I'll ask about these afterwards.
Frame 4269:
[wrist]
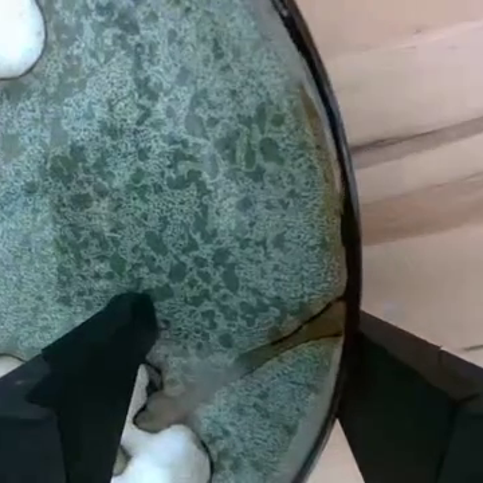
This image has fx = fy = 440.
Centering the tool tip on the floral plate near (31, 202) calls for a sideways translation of 45mm to the left.
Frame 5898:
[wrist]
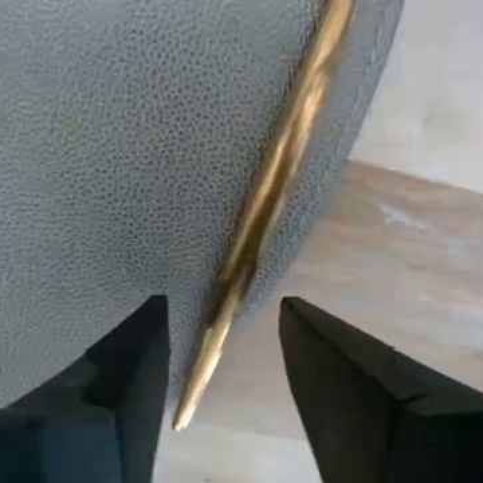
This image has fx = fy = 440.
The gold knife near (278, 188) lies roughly 35mm from the fingertips.
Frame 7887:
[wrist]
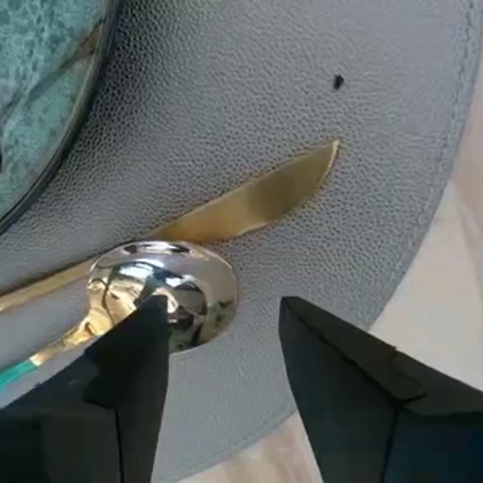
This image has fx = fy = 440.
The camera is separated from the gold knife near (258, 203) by 141mm.
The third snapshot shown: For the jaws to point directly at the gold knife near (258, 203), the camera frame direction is up.
